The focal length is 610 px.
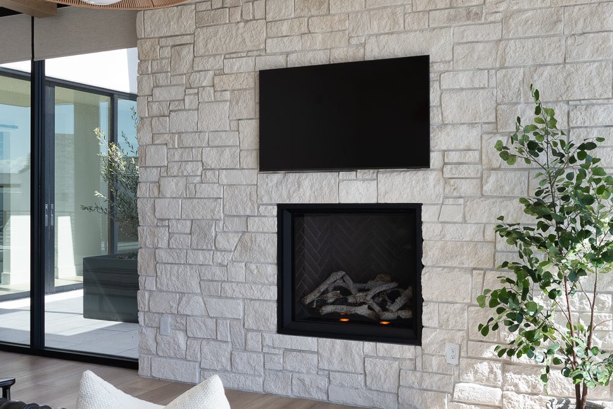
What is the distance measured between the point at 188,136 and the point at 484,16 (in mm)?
1906

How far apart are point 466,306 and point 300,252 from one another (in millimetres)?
1085

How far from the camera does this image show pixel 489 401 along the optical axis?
2.96 meters

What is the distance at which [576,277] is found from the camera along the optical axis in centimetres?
233

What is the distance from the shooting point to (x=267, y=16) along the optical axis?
359 centimetres

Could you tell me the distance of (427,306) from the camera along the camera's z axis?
3.13m

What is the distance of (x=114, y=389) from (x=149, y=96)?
2919mm

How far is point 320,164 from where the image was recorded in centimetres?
340

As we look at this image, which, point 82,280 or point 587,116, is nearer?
point 587,116

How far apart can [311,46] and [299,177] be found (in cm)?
74

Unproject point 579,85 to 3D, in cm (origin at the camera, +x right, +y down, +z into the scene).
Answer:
(130, -57, 277)

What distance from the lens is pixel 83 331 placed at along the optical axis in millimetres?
4531

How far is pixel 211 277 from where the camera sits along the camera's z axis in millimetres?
3758

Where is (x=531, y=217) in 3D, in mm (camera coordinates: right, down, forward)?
(1089, 61, 2852)

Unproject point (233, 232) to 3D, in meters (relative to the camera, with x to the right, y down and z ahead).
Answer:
(-0.43, 0.16, 3.68)

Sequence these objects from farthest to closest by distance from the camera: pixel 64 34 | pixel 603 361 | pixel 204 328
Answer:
pixel 64 34 > pixel 204 328 > pixel 603 361

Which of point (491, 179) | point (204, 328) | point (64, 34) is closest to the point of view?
point (491, 179)

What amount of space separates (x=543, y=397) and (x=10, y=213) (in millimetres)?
4031

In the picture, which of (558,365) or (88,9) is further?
(88,9)

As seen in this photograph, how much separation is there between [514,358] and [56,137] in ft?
11.6

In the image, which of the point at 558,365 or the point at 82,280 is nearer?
the point at 558,365

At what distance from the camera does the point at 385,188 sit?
10.6ft

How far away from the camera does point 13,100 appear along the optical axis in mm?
4807
